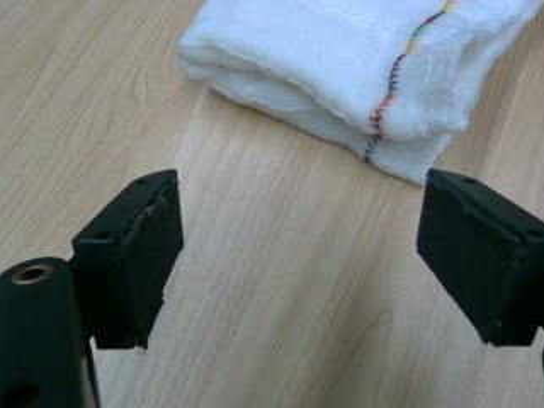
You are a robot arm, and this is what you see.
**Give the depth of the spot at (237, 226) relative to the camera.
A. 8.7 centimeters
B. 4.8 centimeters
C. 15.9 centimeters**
C. 15.9 centimeters

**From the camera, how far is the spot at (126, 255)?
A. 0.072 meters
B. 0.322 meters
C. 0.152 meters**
A. 0.072 meters

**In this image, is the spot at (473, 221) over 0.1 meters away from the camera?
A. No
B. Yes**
A. No

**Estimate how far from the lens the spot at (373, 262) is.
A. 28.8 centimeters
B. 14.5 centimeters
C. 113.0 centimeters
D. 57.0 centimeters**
B. 14.5 centimeters

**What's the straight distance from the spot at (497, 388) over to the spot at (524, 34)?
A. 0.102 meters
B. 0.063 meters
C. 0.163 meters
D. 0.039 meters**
C. 0.163 meters

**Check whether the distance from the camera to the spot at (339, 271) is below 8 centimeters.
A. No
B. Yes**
A. No

